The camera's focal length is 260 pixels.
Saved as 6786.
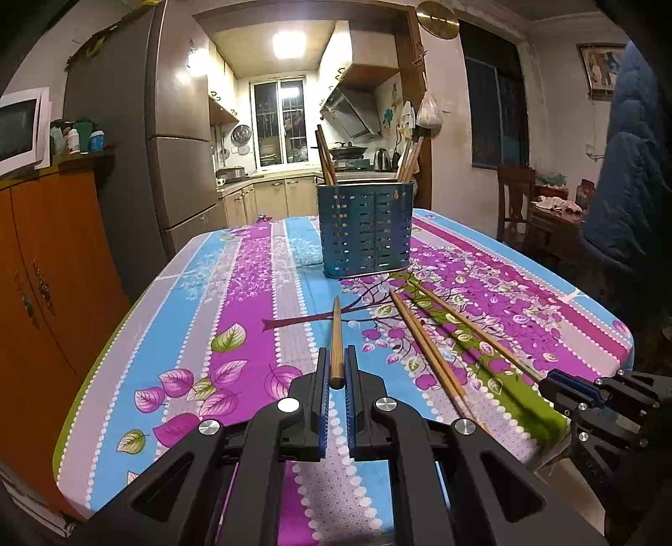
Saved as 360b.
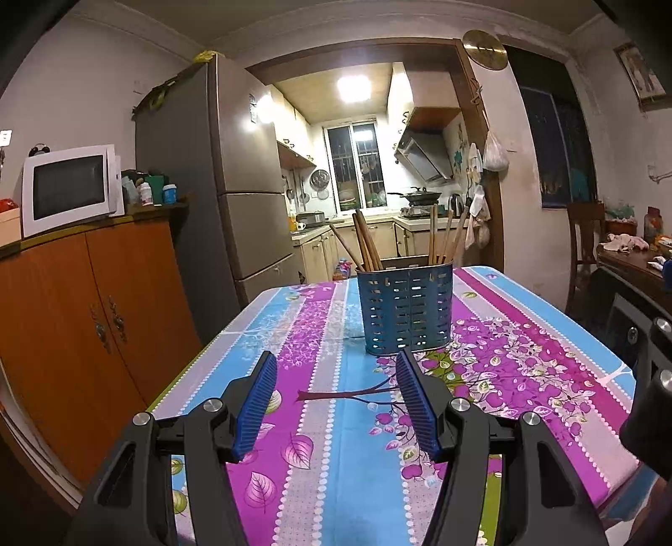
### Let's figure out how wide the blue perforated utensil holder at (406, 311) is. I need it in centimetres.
14.5 centimeters

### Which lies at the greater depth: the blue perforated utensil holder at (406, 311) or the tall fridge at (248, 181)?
the tall fridge

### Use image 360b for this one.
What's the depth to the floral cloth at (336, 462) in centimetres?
22.6 centimeters

